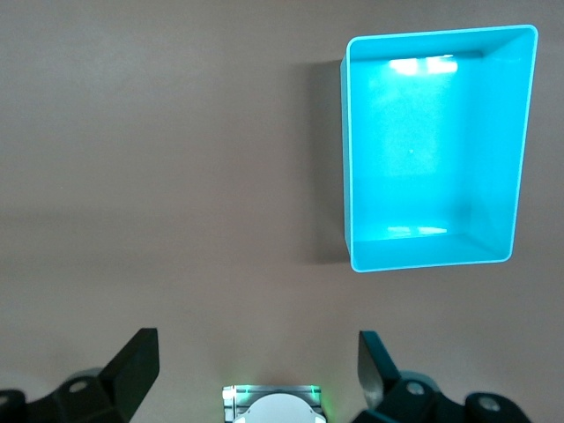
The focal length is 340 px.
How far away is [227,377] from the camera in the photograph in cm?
67.0

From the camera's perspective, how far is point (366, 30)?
1.682 ft

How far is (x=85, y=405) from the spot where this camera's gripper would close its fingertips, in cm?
8.2

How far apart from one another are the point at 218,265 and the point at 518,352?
0.608 metres

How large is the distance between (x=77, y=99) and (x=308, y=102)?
365 millimetres

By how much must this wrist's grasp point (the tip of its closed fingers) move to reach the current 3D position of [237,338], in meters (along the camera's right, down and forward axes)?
(-0.078, 0.180, 0.484)

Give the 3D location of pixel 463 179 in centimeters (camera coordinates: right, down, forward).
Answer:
(30.3, -5.7, 57.4)

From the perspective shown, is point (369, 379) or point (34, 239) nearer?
point (369, 379)

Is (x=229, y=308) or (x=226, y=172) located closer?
(x=226, y=172)

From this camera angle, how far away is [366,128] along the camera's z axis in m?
0.551

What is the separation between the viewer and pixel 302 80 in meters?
0.530

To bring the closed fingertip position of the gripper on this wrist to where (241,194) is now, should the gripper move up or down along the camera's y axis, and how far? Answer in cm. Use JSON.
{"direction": "up", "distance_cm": 9.1}

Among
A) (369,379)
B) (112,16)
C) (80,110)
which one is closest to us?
(369,379)

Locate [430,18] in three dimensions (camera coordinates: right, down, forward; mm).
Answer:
(221, -293, 510)

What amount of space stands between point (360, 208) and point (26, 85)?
56.8 centimetres

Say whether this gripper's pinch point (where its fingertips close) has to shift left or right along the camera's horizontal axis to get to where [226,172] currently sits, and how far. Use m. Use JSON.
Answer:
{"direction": "left", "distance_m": 0.084}

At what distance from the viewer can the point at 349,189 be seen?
1.614ft

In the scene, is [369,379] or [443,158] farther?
[443,158]

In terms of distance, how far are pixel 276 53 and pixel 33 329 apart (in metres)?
0.662

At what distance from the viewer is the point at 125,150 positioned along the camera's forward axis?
553 millimetres

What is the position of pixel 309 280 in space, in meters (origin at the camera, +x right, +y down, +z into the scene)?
(0.046, 0.123, 0.618)

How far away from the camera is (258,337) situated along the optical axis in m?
0.648

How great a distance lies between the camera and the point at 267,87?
532 millimetres

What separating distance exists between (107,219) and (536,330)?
0.823 m

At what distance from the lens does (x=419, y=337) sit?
25.69 inches

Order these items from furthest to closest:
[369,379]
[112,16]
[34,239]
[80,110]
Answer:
1. [34,239]
2. [80,110]
3. [112,16]
4. [369,379]

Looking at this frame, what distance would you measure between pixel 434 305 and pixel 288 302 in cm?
27.2
